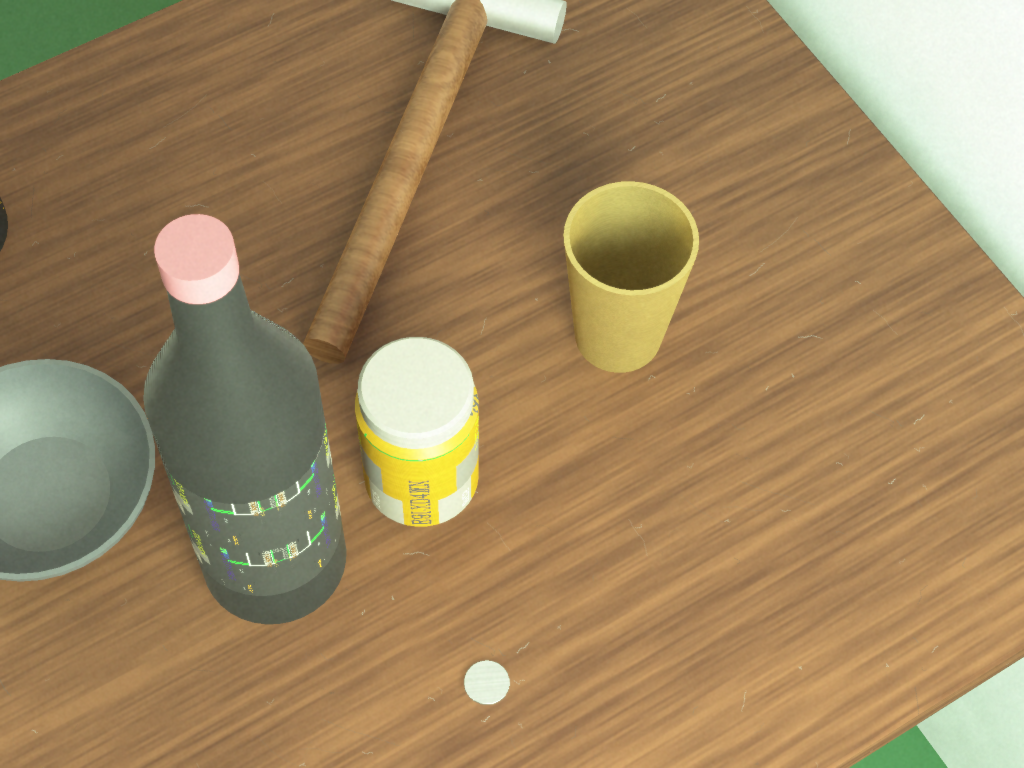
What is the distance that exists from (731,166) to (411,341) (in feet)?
0.918

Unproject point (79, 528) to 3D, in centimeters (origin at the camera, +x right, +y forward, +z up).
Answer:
(-22.9, 94.3, -7.6)

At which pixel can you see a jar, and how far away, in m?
(418, 431), 0.859 m

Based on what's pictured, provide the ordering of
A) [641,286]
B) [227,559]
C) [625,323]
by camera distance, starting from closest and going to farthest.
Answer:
1. [227,559]
2. [625,323]
3. [641,286]

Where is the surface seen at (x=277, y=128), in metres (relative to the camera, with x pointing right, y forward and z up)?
(-0.141, 1.074, 0.154)

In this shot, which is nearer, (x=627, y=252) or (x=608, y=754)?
(x=608, y=754)

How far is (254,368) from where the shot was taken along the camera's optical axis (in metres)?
0.736

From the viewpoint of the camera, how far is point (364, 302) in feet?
3.269

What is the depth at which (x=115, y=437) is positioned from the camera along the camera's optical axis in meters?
0.959

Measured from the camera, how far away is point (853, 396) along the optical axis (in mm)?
993

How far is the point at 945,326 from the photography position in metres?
1.016

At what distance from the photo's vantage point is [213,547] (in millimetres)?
846

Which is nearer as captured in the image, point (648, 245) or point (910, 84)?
point (648, 245)

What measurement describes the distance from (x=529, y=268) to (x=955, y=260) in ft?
0.813

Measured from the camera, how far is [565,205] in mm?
1051

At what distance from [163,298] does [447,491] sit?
220 millimetres

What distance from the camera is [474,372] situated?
99.7 centimetres

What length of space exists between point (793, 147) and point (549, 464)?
26.0 cm

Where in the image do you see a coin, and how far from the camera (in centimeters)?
[486,682], 90.9 centimeters
